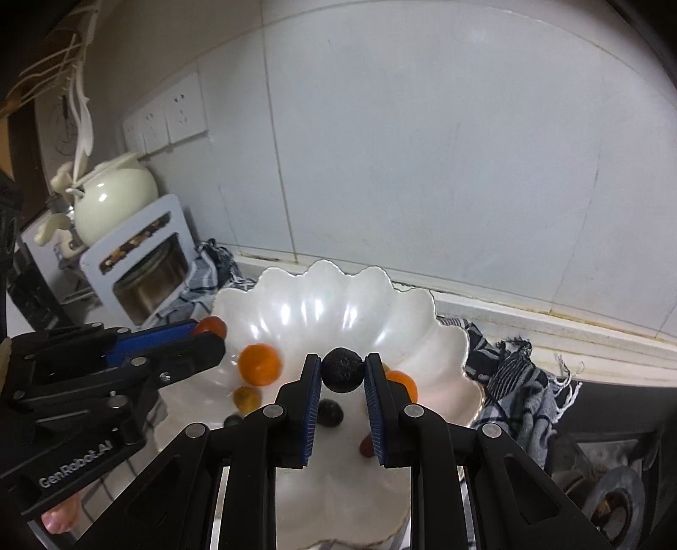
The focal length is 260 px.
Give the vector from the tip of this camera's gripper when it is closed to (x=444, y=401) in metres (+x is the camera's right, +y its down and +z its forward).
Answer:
(0.086, 0.058, 0.067)

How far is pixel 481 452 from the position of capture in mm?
56

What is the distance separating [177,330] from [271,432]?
85 millimetres

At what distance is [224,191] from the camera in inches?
12.60

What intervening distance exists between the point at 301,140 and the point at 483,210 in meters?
0.198

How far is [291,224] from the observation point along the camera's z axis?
1.037 ft

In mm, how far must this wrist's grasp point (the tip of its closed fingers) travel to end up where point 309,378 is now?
34

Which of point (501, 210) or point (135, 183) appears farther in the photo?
point (135, 183)

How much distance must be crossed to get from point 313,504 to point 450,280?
0.266 metres

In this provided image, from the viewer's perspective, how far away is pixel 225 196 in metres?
0.324

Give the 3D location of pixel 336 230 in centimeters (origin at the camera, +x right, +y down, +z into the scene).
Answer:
(-0.7, -7.1, 29.8)

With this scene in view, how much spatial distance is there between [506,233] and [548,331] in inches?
5.63

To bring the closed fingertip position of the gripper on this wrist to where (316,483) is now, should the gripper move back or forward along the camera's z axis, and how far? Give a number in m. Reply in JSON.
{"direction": "forward", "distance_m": 0.045}

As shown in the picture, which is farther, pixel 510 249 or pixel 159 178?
pixel 159 178

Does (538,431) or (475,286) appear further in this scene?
(475,286)

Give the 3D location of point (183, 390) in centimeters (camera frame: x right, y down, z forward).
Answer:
(-15.2, 9.5, 20.3)

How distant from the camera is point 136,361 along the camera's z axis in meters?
0.075

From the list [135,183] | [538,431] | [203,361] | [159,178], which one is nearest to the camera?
[203,361]

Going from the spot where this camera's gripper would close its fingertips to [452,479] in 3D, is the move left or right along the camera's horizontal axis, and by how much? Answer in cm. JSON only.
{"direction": "right", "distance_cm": 2.6}

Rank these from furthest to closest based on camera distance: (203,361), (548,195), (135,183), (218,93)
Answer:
(135,183) > (218,93) > (548,195) > (203,361)

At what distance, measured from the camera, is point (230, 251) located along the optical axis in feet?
1.288

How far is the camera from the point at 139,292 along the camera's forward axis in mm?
304

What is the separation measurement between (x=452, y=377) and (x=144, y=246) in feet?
1.337

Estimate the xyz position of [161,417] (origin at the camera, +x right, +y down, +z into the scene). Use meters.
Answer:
(-0.159, 0.112, 0.168)

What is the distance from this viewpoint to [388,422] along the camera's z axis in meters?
0.074

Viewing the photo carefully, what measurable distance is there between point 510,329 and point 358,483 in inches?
9.52

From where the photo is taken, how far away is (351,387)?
0.116 m
